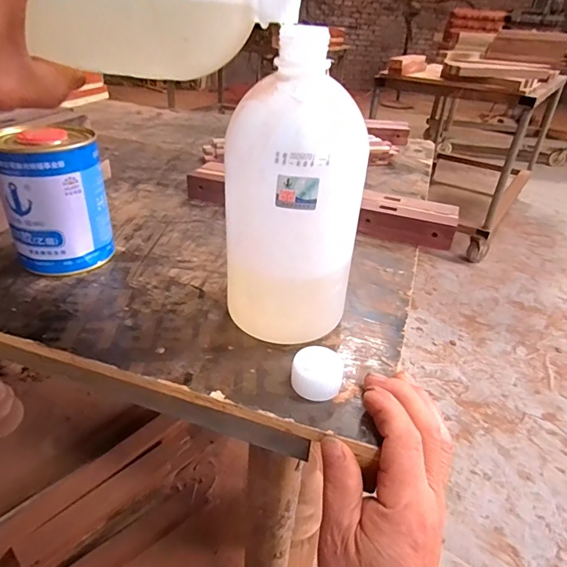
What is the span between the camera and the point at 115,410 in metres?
0.900

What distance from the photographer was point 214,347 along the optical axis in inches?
12.46

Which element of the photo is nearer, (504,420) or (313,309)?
(313,309)

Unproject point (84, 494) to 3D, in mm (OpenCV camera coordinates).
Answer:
(-301, 318, 645)

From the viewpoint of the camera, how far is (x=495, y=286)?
172.8 centimetres

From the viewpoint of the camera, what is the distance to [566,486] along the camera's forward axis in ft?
3.323

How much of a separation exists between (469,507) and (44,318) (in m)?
0.998

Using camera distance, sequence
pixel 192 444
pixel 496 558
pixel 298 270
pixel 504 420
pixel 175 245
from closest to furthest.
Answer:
pixel 298 270 → pixel 175 245 → pixel 192 444 → pixel 496 558 → pixel 504 420

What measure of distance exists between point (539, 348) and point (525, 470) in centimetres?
51.0

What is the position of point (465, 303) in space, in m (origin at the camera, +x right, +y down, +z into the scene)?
(0.696, 0.078, 1.632)

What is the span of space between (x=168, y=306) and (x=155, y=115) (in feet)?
2.316

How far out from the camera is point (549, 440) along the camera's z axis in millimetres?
1119

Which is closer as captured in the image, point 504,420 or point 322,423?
point 322,423

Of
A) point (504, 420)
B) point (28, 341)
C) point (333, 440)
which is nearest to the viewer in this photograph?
point (333, 440)

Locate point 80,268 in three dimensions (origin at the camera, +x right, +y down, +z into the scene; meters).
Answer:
(-0.184, -0.014, 0.386)

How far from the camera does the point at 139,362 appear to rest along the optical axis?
29.7 centimetres

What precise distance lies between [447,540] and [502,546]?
10.9cm

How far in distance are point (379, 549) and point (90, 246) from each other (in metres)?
0.327

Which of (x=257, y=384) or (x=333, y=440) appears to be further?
(x=257, y=384)

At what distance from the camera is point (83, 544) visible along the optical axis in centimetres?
63.5

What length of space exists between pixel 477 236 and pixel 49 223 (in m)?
1.761

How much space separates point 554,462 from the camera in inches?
41.89

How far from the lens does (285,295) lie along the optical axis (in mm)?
295
